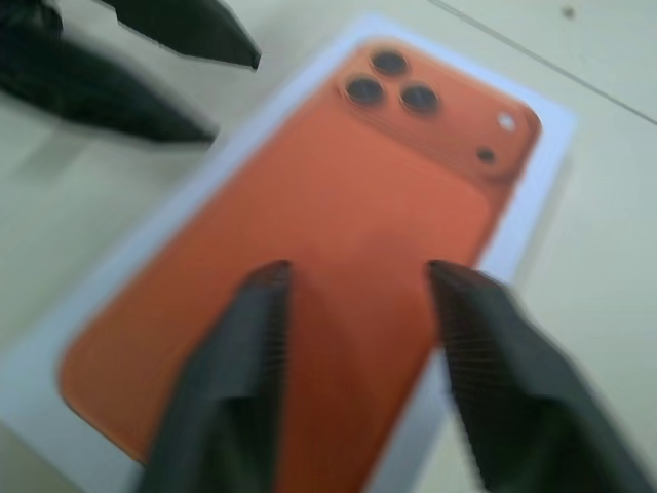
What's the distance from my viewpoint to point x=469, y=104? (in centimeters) 14.9
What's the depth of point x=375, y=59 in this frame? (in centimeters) 15.6
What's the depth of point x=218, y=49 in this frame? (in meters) 0.143
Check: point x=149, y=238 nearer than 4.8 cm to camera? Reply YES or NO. NO
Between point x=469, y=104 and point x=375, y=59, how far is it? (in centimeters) 4.0
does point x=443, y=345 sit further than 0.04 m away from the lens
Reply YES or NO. YES
